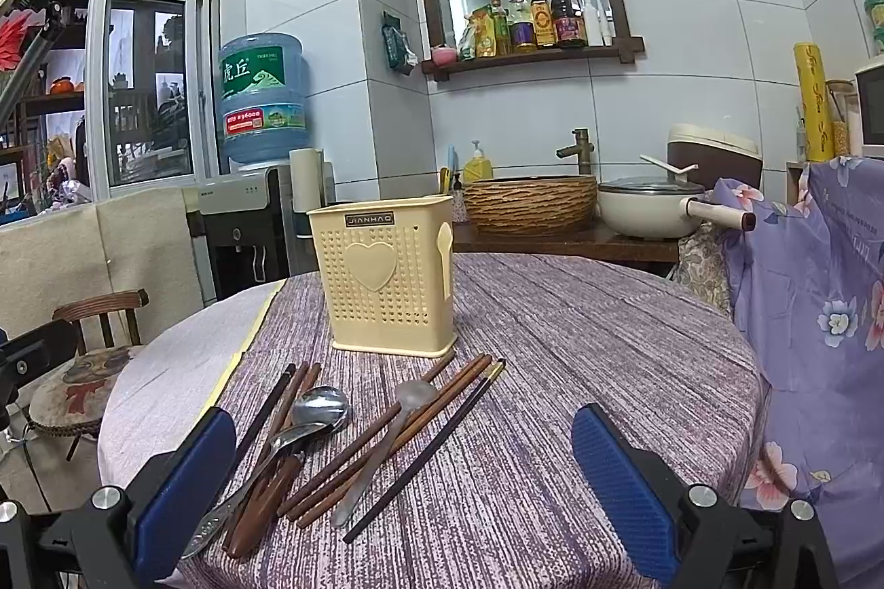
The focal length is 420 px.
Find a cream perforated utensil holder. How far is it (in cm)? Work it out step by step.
Pixel: (387, 279)
Opposite edges: (379, 201), (393, 352)
Apparent span = √((393 − 379)² + (352 − 201)²) = 152 px
Real span ≈ 15.6 cm
Depth = focal length × real span / apparent span = 420 × 15.6 / 152 = 43.1 cm
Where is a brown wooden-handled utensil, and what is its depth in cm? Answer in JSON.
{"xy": [265, 503], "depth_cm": 21.6}
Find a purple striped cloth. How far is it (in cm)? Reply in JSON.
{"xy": [570, 367], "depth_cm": 35.7}
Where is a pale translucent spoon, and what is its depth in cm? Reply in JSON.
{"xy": [394, 435], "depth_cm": 28.6}
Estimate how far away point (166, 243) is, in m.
1.080
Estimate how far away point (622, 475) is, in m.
0.080
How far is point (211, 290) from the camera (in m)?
1.232
